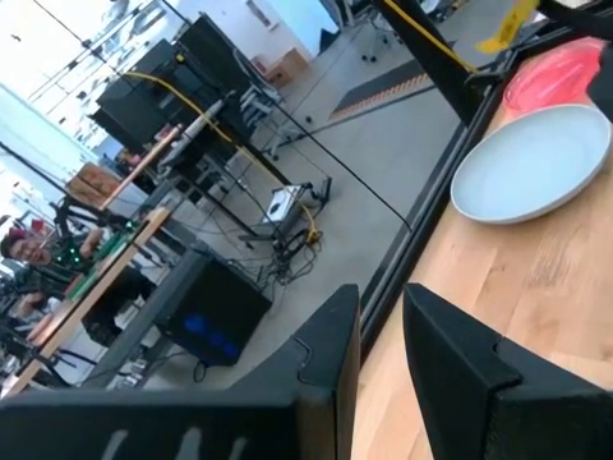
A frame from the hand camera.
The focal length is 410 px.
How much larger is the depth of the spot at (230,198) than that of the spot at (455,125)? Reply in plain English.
Estimated 1.37 m.
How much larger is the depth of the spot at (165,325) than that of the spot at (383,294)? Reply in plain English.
Estimated 1.92 m.
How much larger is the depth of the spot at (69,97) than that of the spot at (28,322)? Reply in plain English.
Estimated 1.15 m.
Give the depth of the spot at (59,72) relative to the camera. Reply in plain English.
Depth: 3.91 m.
